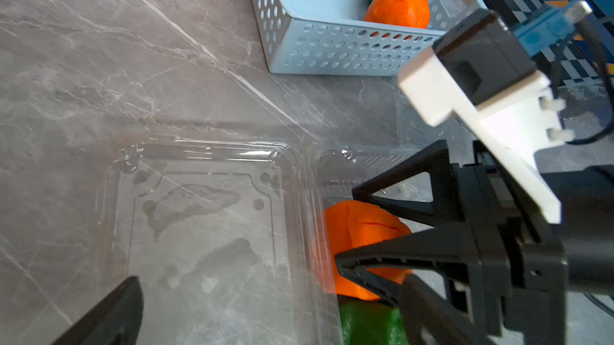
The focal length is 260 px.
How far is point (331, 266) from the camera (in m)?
0.205
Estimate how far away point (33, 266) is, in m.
0.166
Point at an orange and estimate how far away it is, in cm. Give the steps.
Position in the image: (398, 7)
Opposite edges: (372, 1), (429, 7)
Apparent span = √((429 − 372)² + (7 − 1)²) = 57 px
Physical span ≈ 6.8 cm
Distance from the camera = focal length × physical span / apparent span = 260 × 6.8 / 57 = 31.0 cm
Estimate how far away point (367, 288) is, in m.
0.177
